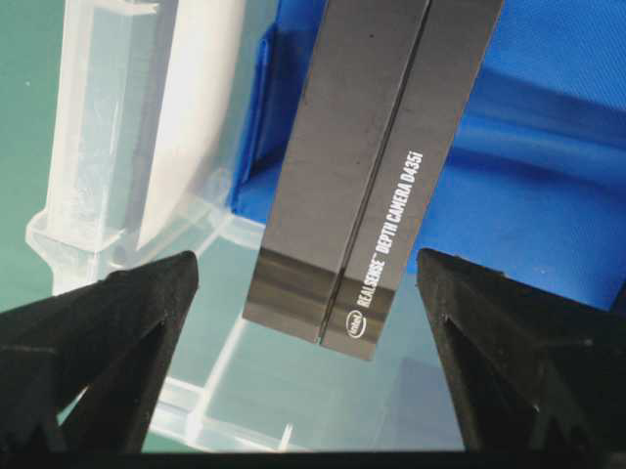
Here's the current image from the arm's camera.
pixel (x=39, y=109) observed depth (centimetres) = 34.2
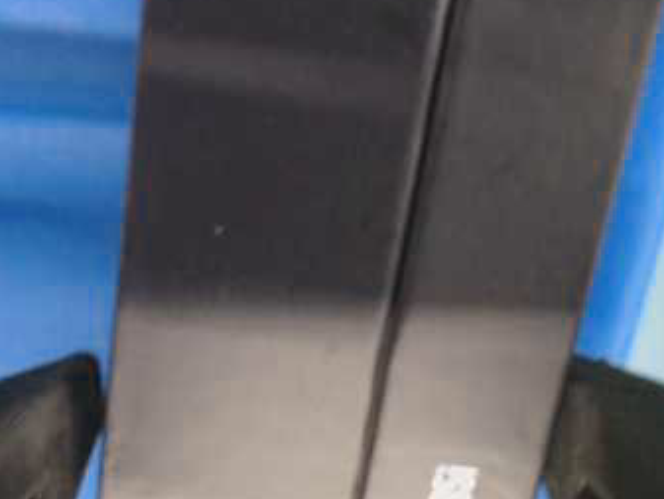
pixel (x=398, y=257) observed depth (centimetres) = 14.1
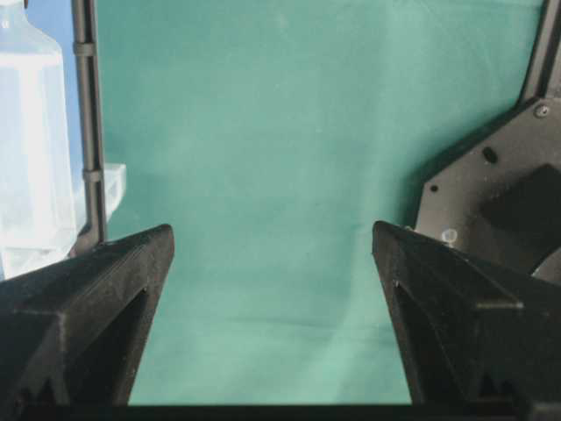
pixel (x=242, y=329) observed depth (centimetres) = 44.0
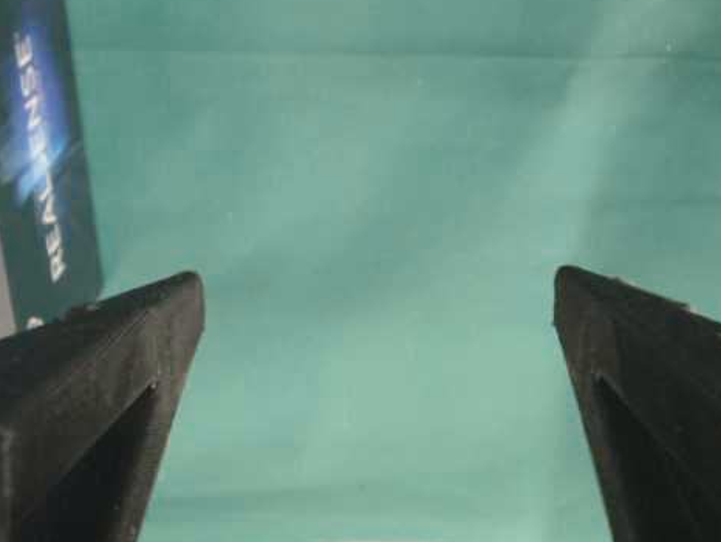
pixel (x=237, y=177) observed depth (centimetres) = 38.2
